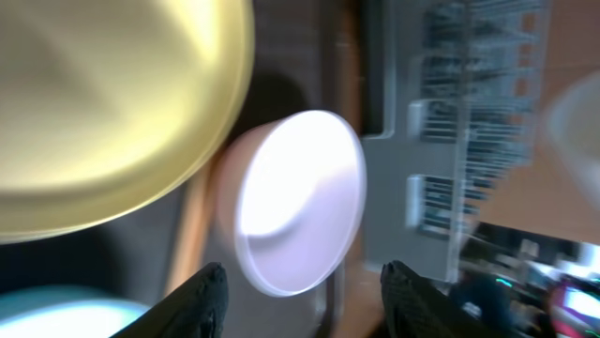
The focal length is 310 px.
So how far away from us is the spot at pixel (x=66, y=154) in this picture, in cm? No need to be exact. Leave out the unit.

14

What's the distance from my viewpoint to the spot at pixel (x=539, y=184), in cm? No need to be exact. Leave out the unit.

73

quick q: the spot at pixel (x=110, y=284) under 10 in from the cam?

yes

